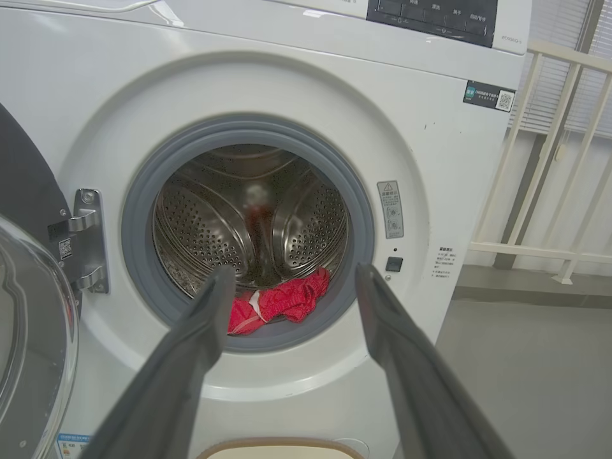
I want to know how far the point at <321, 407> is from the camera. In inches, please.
About 19.2 in.
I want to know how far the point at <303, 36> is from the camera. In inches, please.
About 12.9 in.
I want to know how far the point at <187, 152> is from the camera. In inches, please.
About 14.1 in.
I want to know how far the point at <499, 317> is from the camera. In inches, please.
About 52.3 in.
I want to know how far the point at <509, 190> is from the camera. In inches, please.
About 59.5 in.
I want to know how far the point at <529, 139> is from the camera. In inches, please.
About 56.4 in.
